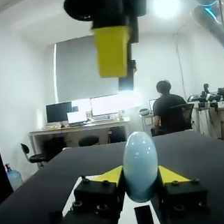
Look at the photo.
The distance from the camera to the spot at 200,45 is 2.474 metres.
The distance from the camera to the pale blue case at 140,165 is 0.091 metres.
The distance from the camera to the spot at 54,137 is 2.570 metres.
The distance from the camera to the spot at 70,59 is 2.816 metres.
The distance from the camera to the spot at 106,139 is 2.329 metres.
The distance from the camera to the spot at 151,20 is 2.291 metres.
